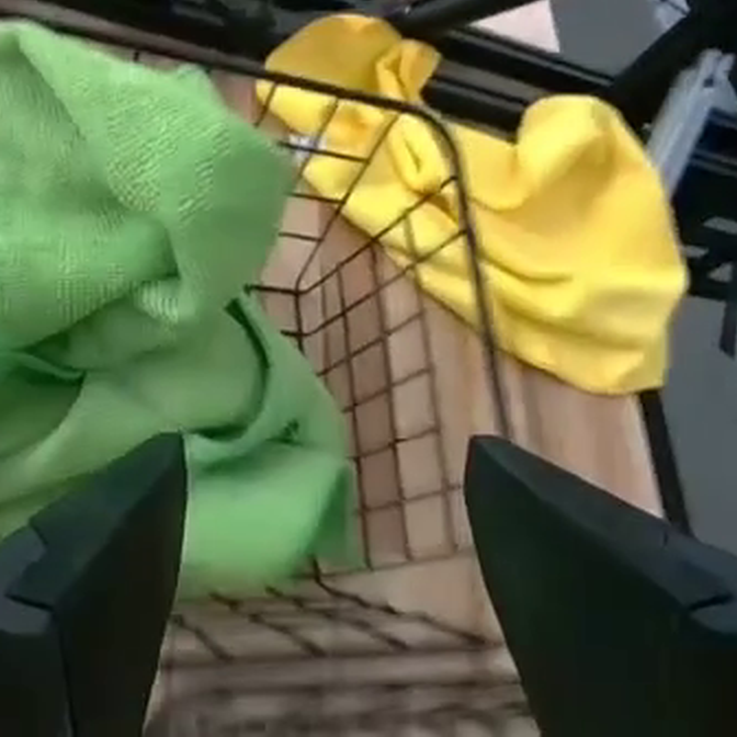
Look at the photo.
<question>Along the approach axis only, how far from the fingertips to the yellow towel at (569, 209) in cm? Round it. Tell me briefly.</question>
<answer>The yellow towel at (569, 209): 37 centimeters.</answer>
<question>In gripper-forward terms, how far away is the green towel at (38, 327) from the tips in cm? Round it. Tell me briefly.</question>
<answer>About 11 centimeters along the axis.</answer>
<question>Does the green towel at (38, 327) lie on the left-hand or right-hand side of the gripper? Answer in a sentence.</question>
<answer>I'd say left.</answer>
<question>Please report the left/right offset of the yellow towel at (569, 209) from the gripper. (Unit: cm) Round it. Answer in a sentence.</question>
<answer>It's 18 centimeters to the right.</answer>
